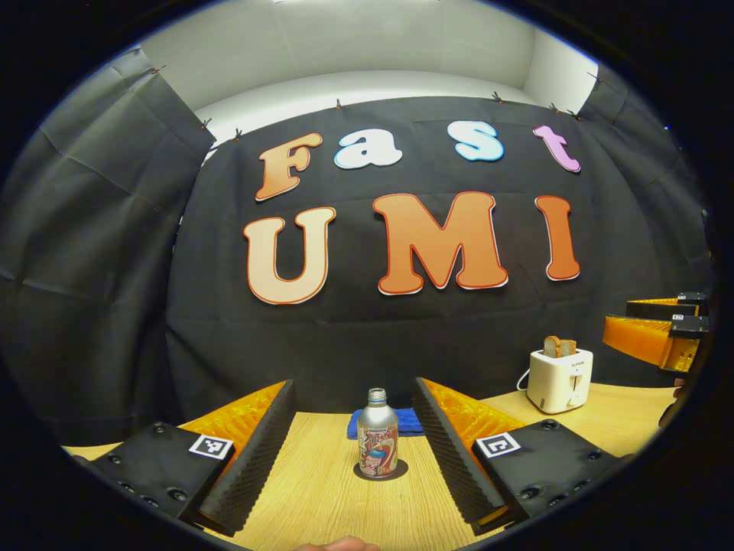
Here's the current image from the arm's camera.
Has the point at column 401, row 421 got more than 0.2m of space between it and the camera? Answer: yes
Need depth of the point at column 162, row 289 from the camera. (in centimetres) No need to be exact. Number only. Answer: 61
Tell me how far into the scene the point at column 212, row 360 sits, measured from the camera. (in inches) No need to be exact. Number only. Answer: 24
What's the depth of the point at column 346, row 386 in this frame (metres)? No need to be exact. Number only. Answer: 0.58
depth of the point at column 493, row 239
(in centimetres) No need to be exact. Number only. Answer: 63
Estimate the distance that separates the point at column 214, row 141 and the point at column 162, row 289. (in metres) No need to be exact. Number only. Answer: 1.05
